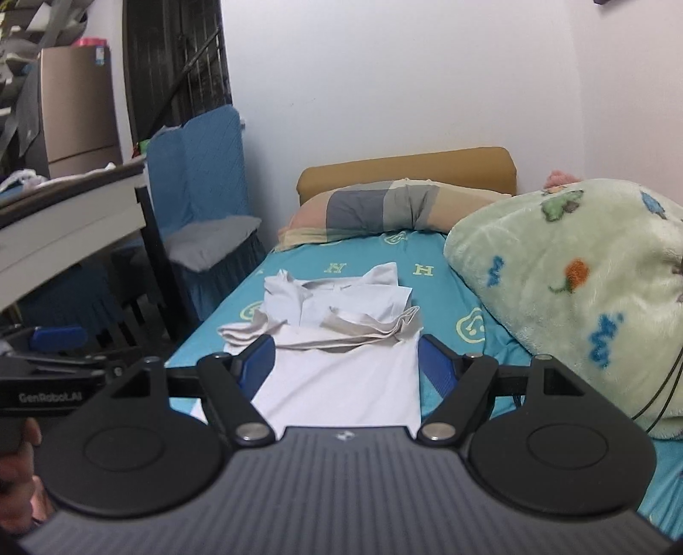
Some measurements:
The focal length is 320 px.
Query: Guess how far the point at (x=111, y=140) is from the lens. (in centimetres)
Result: Roughly 146.6 centimetres
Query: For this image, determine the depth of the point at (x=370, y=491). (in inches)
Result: Roughly 1.7 inches
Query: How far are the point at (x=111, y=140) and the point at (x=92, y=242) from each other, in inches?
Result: Roughly 54.3 inches
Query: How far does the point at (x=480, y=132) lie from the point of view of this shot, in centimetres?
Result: Roughly 107.5 centimetres
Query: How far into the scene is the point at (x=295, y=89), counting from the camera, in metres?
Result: Roughly 1.192 metres
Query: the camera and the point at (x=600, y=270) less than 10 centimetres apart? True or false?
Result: False
